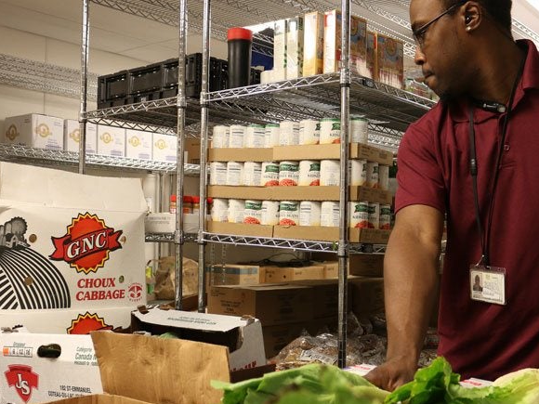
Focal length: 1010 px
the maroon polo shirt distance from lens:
6.8 feet
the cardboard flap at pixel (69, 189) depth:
8.6 feet
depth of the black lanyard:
7.0 feet
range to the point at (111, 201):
9.0 feet
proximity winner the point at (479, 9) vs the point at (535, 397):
the point at (535, 397)
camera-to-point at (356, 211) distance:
9.4 feet
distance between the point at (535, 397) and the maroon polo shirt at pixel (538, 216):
2.0 feet
